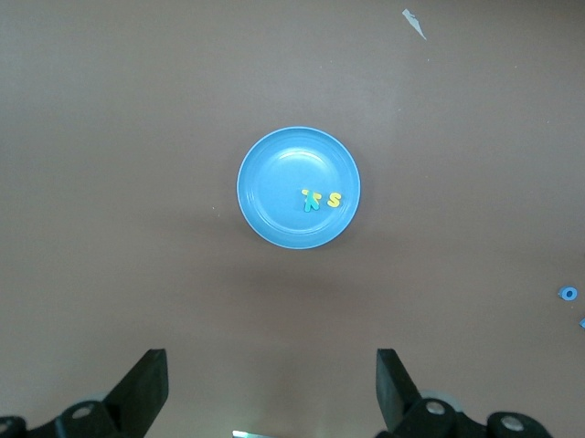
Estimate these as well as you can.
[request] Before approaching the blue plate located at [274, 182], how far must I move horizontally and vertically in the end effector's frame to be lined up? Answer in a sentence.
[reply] To center the blue plate located at [274, 182] on the tool axis, the gripper moves 25 mm to the left and 91 mm up.
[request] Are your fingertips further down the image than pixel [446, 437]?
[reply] No.
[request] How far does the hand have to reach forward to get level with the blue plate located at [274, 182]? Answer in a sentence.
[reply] Only counting the approach direction, the blue plate located at [274, 182] is forward of the fingertip plane by 432 mm.
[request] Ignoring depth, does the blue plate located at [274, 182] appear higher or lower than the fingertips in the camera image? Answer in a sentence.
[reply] The blue plate located at [274, 182] is higher in the camera image.
